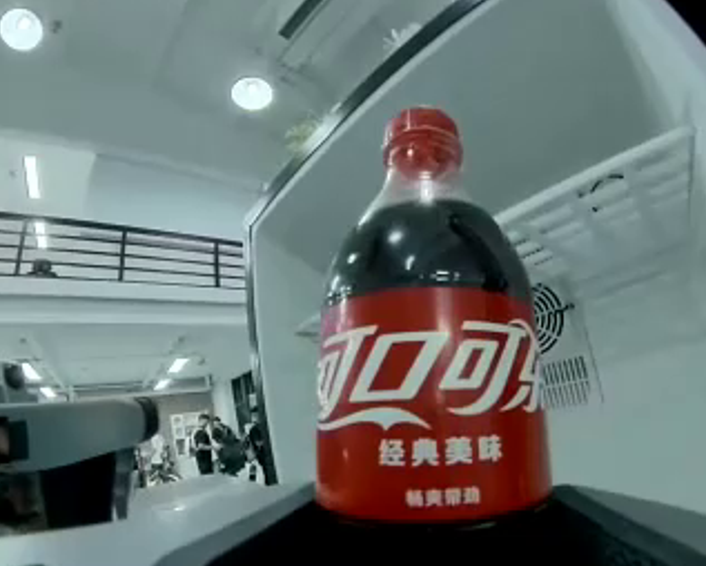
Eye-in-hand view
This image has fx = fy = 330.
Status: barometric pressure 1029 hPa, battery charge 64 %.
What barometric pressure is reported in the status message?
1029 hPa

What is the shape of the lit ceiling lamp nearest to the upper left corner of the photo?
The lamp appears round.

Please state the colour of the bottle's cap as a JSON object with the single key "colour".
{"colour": "red"}

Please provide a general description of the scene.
A plastic bottle of dark cola with a Chinese-language label stands in the foreground, with the interior of a white refrigerator-like compartment behind it. To the left, a bright indoor space with an upper-level railing and ceiling lights is visible. Several people can be seen in the distance.

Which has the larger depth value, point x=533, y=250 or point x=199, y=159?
point x=199, y=159

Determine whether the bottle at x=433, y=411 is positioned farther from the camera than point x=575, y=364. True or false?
false

